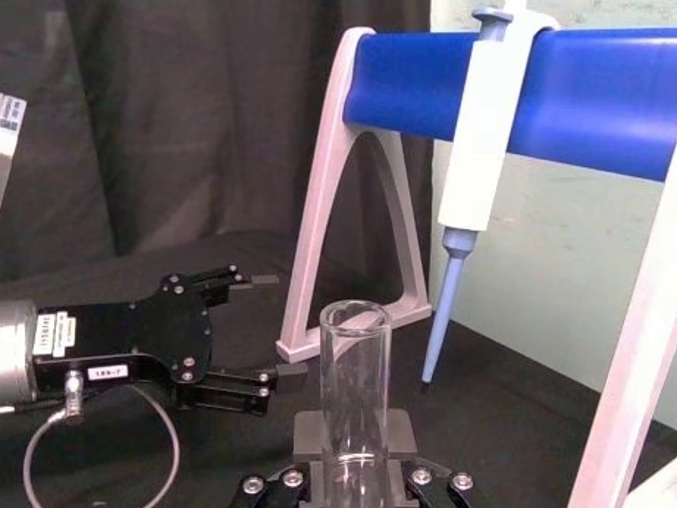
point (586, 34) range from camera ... 30.5 cm
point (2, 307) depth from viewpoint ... 30.6 cm
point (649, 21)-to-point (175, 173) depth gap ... 12.3 cm
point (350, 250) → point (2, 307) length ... 71.0 cm
